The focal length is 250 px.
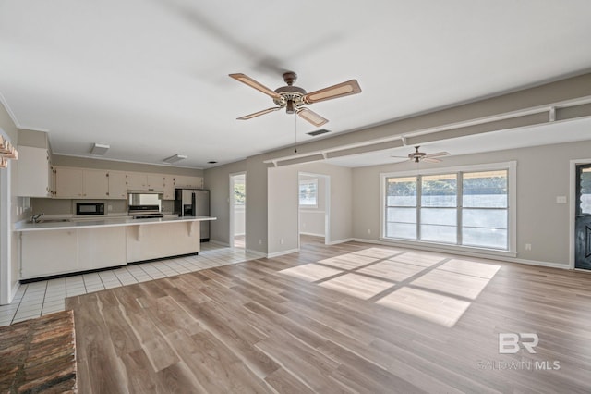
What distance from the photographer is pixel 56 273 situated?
425 centimetres

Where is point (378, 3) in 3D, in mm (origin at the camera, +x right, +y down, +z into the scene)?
(505, -1183, 1541)

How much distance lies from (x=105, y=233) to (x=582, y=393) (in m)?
6.38

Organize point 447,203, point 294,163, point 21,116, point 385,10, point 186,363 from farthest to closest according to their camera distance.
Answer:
point 447,203 → point 294,163 → point 21,116 → point 186,363 → point 385,10

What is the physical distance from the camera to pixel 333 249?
691 centimetres

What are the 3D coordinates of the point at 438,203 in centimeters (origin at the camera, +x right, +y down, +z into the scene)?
(388, 16, 685)

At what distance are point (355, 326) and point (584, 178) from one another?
18.4ft

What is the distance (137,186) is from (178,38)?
20.9ft

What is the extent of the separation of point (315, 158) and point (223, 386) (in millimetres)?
4009

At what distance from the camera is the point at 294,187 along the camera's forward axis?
6.55m

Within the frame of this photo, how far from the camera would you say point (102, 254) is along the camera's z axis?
4.73 meters

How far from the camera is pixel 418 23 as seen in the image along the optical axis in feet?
5.63

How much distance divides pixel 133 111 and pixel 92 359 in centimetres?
278

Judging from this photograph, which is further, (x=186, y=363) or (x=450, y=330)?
(x=450, y=330)

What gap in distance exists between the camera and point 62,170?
19.4ft

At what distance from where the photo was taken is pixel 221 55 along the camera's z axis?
2.04 meters

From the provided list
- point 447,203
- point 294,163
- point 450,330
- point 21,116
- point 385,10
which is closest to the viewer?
point 385,10

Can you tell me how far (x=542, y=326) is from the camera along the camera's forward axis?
2.67m

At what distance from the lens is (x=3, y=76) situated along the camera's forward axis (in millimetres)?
2336

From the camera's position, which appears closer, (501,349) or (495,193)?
(501,349)

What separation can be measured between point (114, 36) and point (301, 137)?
3179 mm

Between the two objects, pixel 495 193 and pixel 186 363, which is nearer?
pixel 186 363

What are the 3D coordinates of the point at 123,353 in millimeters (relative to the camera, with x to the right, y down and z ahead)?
(-1523, 1384, 2229)
